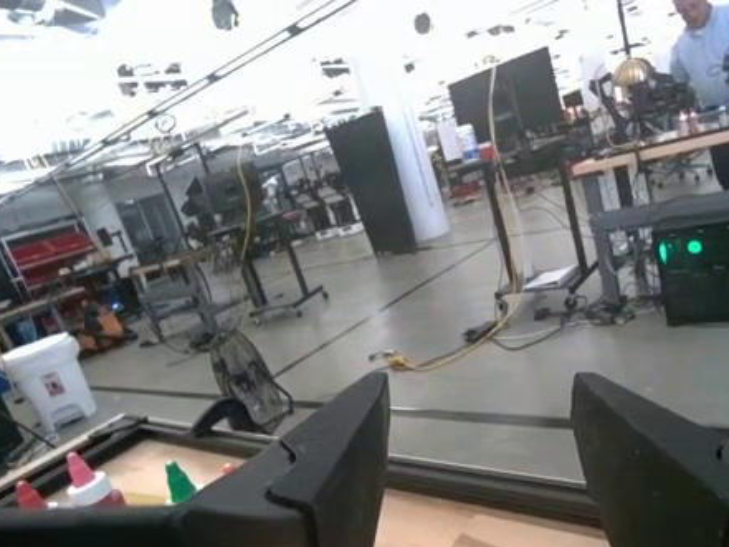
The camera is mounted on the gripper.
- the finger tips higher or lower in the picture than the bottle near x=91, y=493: Higher
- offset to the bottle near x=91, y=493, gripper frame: Left by 266 millimeters, then down by 220 millimeters, then forward by 227 millimeters
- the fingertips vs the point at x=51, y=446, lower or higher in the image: Higher
